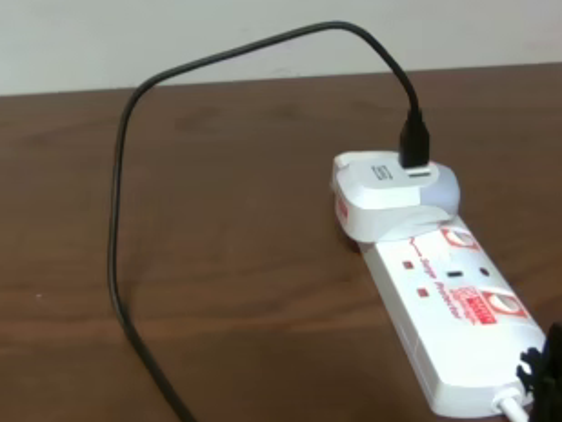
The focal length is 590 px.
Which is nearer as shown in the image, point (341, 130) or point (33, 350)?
point (33, 350)

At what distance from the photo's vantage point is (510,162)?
0.48 m

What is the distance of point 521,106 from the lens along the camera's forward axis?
560 millimetres

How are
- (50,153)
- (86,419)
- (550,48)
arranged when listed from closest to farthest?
(86,419), (50,153), (550,48)

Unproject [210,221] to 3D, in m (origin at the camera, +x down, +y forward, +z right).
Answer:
(0.006, 0.405, -0.049)

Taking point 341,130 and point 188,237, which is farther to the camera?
point 341,130

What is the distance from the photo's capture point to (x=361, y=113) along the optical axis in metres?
0.54

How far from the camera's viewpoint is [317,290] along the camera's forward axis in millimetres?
350

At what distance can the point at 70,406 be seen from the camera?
0.922 ft

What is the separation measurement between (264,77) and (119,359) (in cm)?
38.1

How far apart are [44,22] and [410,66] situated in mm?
377

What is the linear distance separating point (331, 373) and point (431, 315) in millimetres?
57

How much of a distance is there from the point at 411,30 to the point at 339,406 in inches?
17.41

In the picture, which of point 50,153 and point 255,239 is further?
point 50,153

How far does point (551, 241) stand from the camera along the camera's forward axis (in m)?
0.40

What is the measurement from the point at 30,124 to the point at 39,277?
0.726 feet

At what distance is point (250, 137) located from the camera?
1.648 feet

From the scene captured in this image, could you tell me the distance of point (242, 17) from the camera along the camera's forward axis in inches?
22.47

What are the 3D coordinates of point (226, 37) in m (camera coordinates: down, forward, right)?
(-0.174, 0.580, -0.055)

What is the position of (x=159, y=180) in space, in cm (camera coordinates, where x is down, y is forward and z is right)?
(-2.3, 44.4, -9.4)

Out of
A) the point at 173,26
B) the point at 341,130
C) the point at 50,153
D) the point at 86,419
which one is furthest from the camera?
the point at 173,26

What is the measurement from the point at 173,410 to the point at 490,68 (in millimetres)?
510

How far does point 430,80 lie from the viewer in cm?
60.9
